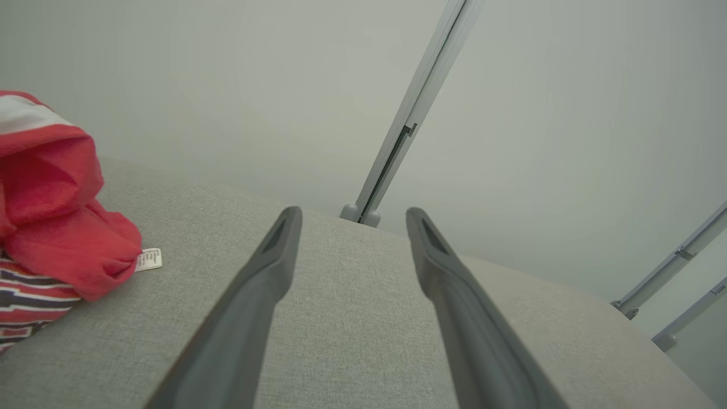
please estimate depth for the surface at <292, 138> 25.9 inches
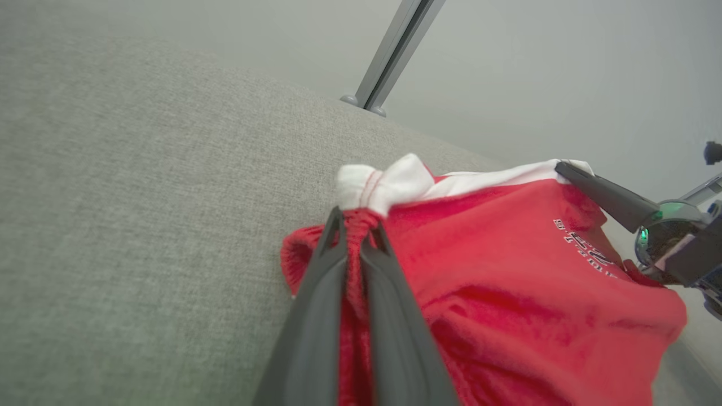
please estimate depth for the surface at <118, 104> 5.4 inches
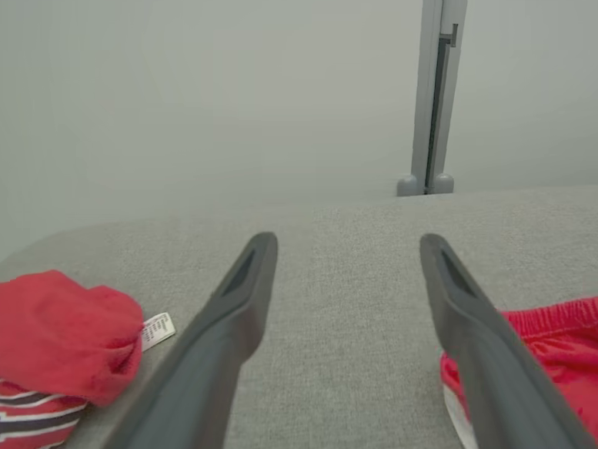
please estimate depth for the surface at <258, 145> 26.5 inches
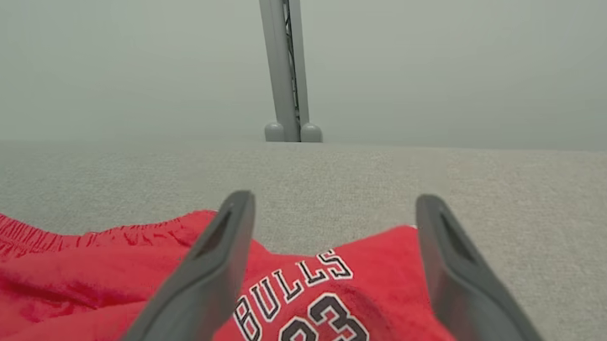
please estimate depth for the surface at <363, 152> 16.8 inches
